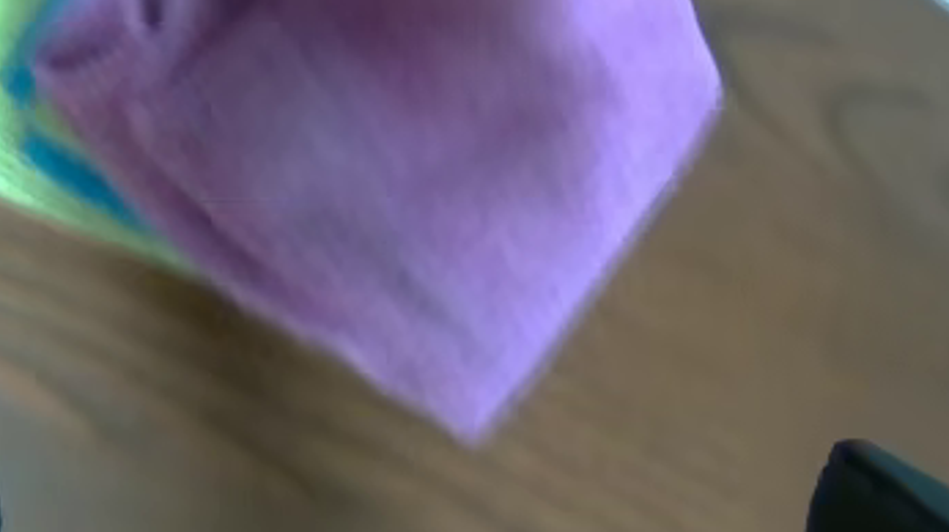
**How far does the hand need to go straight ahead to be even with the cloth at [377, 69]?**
Roughly 5.0 inches.

